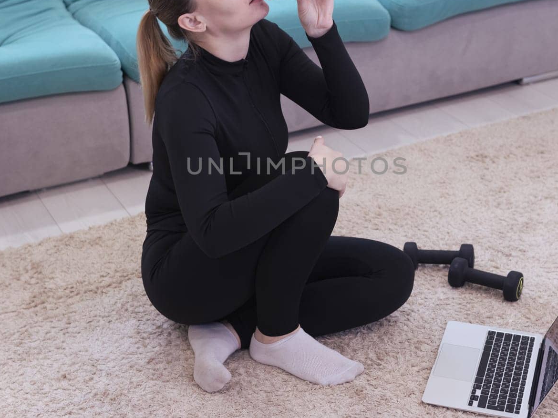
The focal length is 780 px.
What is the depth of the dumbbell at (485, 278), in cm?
182.1
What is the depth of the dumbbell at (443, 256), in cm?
191.3
